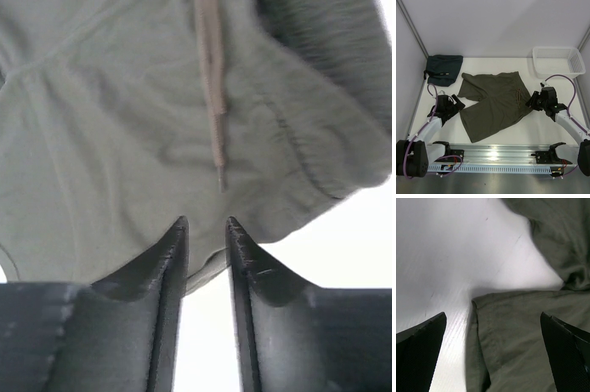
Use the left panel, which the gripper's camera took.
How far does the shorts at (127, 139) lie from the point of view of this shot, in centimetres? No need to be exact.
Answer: 29 centimetres
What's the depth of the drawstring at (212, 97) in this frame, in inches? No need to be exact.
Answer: 9 inches
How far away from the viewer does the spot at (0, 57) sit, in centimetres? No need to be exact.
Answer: 37 centimetres
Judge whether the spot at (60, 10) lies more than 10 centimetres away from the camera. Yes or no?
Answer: yes
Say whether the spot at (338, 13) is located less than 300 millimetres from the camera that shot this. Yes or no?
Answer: yes
